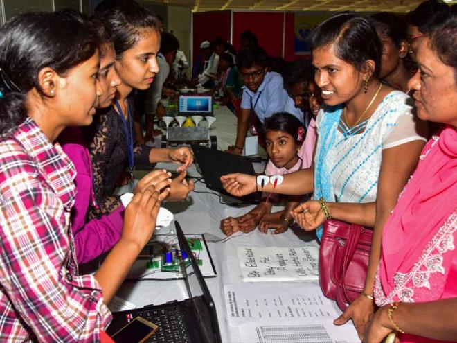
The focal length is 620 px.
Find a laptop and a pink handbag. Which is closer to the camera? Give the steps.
Laptop: pixel (223, 168), depth ~ 222.9 cm
Pink handbag: pixel (343, 260), depth ~ 163.2 cm
Depths: 163.2 < 222.9
Closer: pink handbag
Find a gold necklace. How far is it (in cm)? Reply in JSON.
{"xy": [365, 109], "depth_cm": 171.6}
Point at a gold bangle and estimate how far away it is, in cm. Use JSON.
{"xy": [390, 316], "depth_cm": 136.6}
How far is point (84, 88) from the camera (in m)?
1.381
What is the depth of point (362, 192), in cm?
173.7
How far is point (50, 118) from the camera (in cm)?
138.1
